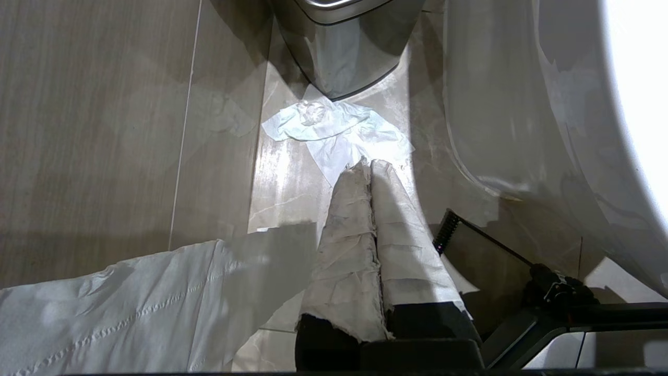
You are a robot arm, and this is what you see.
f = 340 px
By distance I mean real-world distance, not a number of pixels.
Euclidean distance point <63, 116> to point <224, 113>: 10.1 in
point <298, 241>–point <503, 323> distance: 13.2 in
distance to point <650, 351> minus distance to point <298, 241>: -9.7 in
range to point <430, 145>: 24.0 in
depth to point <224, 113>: 17.7 in
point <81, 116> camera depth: 8.4 in
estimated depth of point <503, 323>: 16.6 in
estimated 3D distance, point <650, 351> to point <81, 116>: 21.7 in
